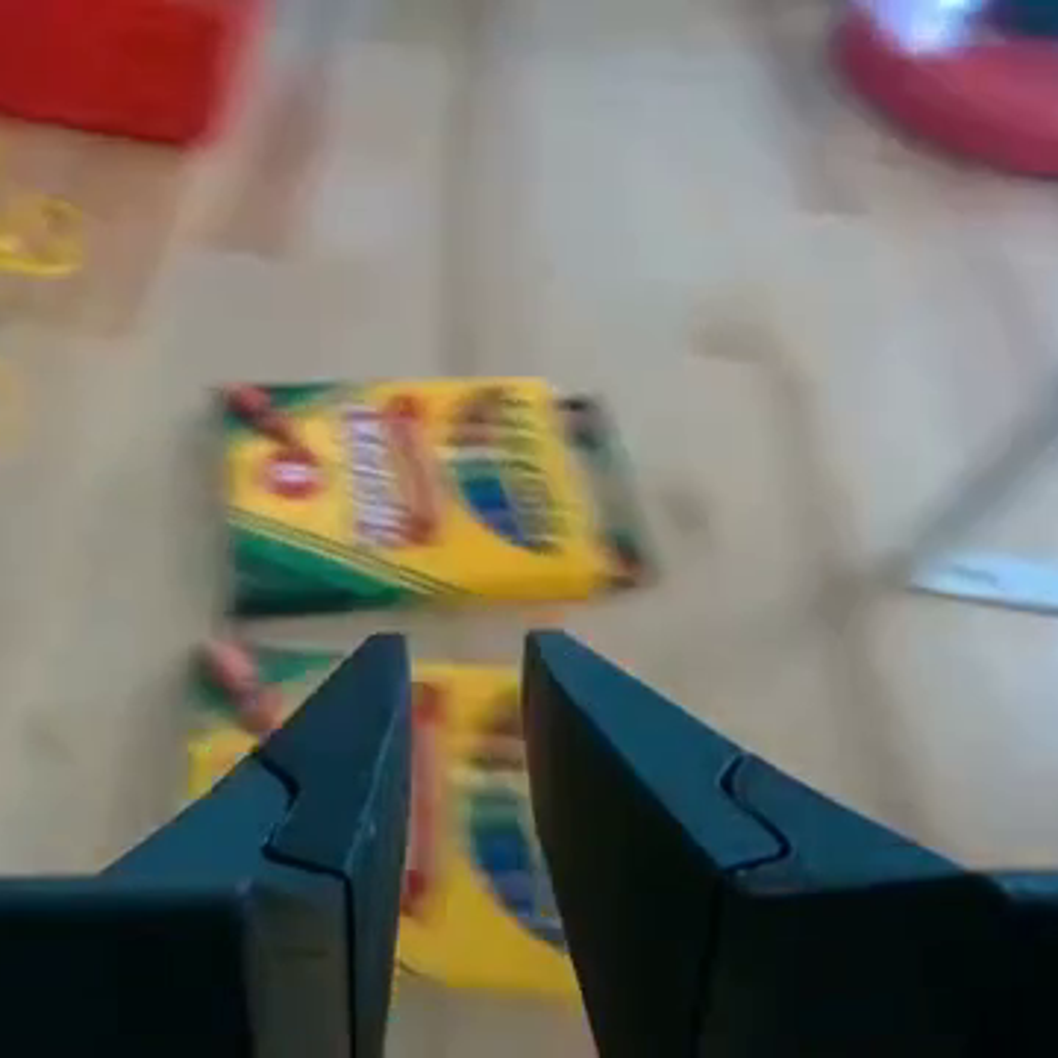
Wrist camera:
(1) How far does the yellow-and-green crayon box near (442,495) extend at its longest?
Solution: 113 millimeters
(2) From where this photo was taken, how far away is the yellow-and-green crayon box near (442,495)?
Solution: 259 millimeters
